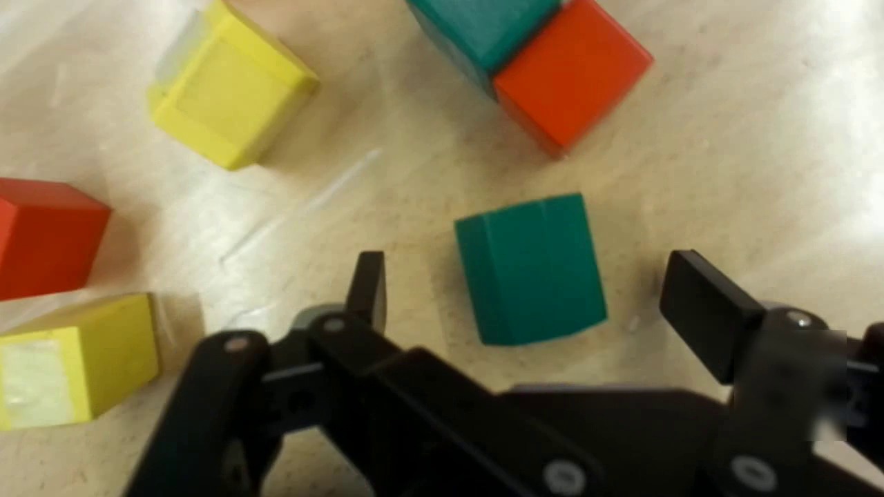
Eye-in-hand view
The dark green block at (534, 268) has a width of 4.1 cm.
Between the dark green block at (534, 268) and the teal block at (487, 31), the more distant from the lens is the dark green block.
